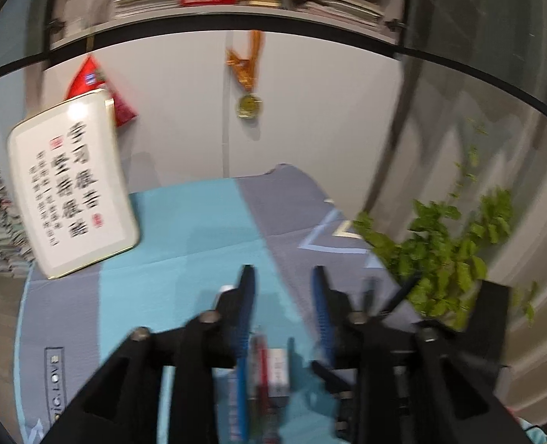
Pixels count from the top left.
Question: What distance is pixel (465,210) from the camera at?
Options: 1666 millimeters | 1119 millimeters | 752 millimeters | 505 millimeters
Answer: 505 millimeters

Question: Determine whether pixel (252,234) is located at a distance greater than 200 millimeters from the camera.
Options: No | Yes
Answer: Yes

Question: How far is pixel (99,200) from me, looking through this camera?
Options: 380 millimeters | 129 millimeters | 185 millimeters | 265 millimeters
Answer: 265 millimeters

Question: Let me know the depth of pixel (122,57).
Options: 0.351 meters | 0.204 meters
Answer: 0.351 meters

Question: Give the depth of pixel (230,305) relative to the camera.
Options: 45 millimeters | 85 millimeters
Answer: 85 millimeters

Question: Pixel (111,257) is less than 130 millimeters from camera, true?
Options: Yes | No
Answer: No

